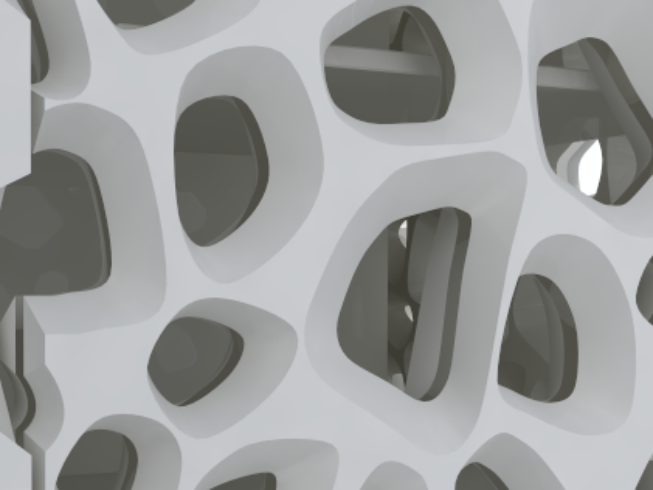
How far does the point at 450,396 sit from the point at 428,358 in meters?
0.06

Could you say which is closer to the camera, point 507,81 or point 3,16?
point 3,16

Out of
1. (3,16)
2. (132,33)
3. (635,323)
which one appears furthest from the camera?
(635,323)

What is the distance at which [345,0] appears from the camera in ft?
3.52

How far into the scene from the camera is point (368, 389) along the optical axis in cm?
111

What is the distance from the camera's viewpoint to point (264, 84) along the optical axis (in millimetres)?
1068

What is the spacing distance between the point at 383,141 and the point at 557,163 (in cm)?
120

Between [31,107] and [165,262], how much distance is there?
0.47ft

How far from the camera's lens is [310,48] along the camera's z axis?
1057mm

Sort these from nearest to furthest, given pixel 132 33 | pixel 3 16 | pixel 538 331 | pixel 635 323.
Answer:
pixel 3 16
pixel 132 33
pixel 635 323
pixel 538 331

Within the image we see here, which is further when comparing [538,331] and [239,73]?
[538,331]

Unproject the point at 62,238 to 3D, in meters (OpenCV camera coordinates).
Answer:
(-0.37, -0.01, 1.92)

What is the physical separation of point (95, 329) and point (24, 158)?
128 mm

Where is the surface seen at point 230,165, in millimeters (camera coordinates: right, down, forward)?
(-143, -118, 2054)

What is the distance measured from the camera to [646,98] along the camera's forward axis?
1281 millimetres

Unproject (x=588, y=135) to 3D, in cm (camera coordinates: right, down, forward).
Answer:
(34, -14, 179)

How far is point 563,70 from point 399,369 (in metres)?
1.21

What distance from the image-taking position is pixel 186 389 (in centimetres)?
201

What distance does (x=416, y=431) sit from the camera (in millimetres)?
1114

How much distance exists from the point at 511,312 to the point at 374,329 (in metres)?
0.22

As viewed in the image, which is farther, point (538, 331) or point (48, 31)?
point (538, 331)

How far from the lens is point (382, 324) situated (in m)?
2.18

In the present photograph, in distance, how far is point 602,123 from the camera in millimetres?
1657
